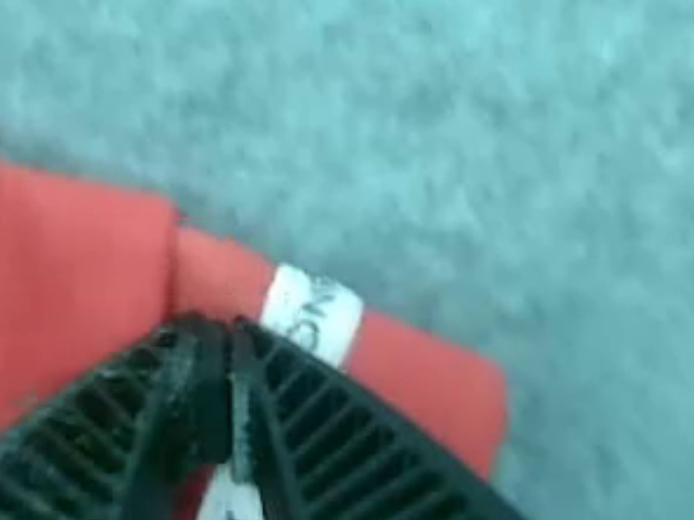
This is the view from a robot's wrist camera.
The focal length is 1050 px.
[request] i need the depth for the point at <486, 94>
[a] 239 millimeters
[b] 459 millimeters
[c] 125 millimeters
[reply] c
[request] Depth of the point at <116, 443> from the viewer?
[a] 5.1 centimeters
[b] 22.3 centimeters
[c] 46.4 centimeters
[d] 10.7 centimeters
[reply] d
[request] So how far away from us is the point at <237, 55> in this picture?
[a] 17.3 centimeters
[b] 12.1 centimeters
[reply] b
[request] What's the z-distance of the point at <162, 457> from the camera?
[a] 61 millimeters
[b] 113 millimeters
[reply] b
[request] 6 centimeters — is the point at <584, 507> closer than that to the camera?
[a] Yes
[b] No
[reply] b
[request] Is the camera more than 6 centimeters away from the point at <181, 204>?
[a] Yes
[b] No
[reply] a
